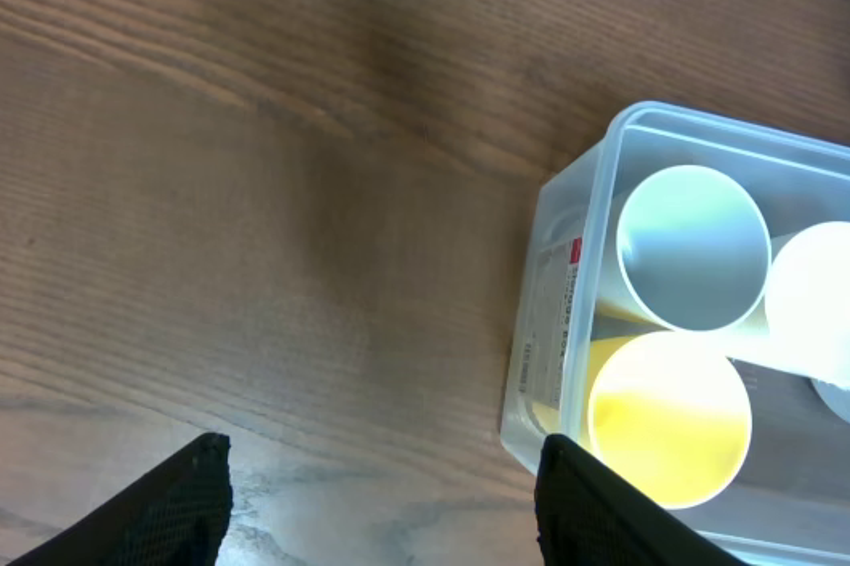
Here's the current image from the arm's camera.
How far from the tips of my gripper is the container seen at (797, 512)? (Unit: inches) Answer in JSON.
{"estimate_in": 14.5}
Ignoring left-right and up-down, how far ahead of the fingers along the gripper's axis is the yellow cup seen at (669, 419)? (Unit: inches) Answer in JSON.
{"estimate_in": 4.6}
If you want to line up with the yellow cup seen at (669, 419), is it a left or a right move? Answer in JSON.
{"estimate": "right"}
